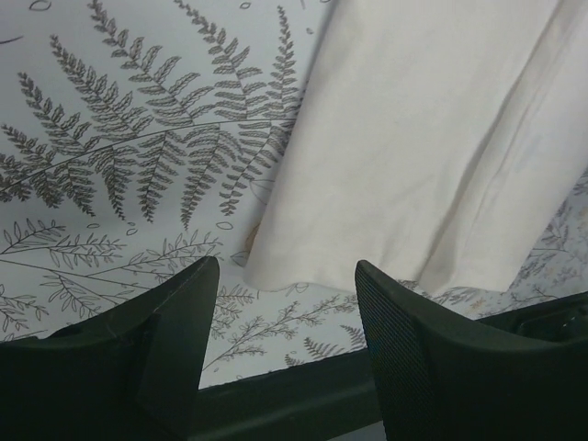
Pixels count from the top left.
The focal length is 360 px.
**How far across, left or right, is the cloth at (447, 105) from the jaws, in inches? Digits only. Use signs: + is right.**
3.7

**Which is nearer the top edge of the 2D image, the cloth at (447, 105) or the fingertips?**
The cloth at (447, 105)

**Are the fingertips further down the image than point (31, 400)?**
No

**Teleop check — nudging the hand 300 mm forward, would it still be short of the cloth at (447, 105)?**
No

